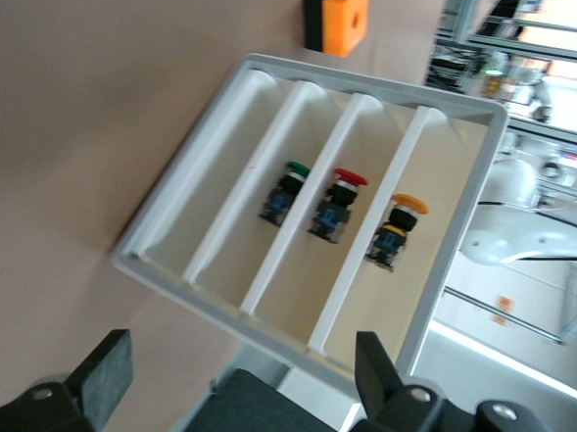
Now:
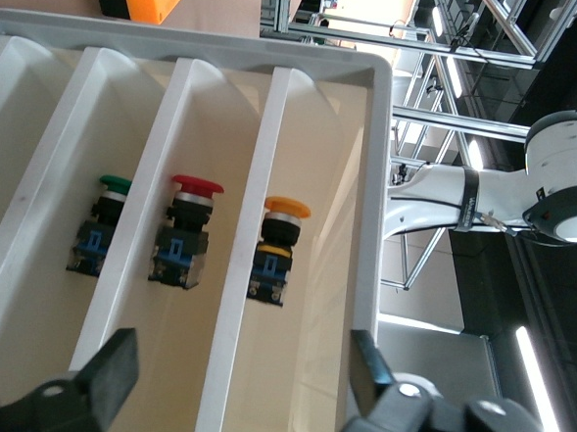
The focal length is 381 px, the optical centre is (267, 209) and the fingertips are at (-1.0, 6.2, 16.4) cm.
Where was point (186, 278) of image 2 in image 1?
[331, 236]
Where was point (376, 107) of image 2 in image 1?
[488, 142]
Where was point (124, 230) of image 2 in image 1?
[300, 200]
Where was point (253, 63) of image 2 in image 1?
[405, 100]
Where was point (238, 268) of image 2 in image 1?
[364, 235]
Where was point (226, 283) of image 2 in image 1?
[354, 243]
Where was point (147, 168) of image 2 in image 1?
[321, 163]
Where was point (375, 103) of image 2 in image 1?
[488, 139]
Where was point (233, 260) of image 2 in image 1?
[362, 229]
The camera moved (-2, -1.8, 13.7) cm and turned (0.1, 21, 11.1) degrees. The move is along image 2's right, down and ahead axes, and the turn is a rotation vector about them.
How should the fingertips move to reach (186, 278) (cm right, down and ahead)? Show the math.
In image 1: (331, 236)
Lens distortion: small
Without the rotation = (331, 236) rotated by (-0.1, -21, -11.1) degrees = (195, 238)
Parallax in y = 238 - 278 = -40 px
Pixels from centre = 238 - 209 = 29 px
Depth = (focal length * move down - pixels from centre * move ahead) / parallax = (381 * (-1.8) - 29 * 13.7) / (-40) = (-685.8 - 397.3) / (-40) = -1083.1 / (-40) = 27.1 cm
Right of the camera = (x - centre x) * depth / focal length = (186 - 267) * 27.1 / 381 = -5.8 cm
Down from the camera = (y - centre y) * depth / focal length = (278 - 209) * 27.1 / 381 = 4.9 cm
From the fingertips = (right, down, depth) - fingertips = (-5.8, 4.9, 27.1) - (-1.0, 6.2, 16.4) = (-4.8, -1.3, 10.7) cm
Between the fingers? no
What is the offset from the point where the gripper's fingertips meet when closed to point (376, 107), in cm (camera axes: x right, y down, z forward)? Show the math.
In image 1: (488, 142)
Lens distortion: small
Without the rotation = (488, 142) rotated by (-0.1, -21, -11.1) degrees = (315, 127)
Parallax in x = 315 - 376 = -61 px
Pixels from centre = 315 - 267 = 48 px
Depth = (focal length * move right - pixels from centre * move ahead) / parallax = (381 * (-2) - 48 * 13.7) / (-61) = (-762 - 657.6) / (-61) = -1419.6 / (-61) = 23.3 cm
Right of the camera = (x - centre x) * depth / focal length = (376 - 267) * 23.3 / 381 = 6.7 cm
Down from the camera = (y - centre y) * depth / focal length = (107 - 209) * 23.3 / 381 = -6.2 cm
From the fingertips = (right, down, depth) - fingertips = (6.7, -6.2, 23.3) - (-1.0, 6.2, 16.4) = (7.7, -12.4, 6.9) cm
Between the fingers? no
